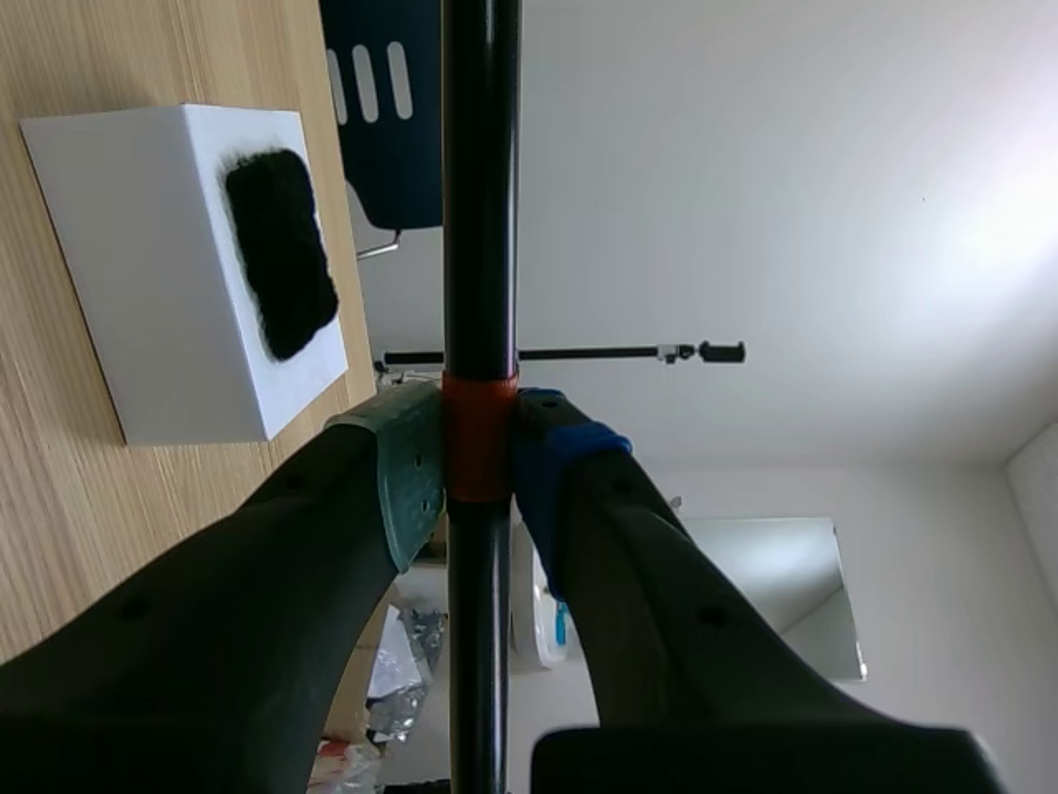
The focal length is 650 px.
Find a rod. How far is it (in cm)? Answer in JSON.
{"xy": [481, 199], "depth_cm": 10.6}
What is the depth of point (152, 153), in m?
0.27
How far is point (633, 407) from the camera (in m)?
2.32
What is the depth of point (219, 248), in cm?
28.1
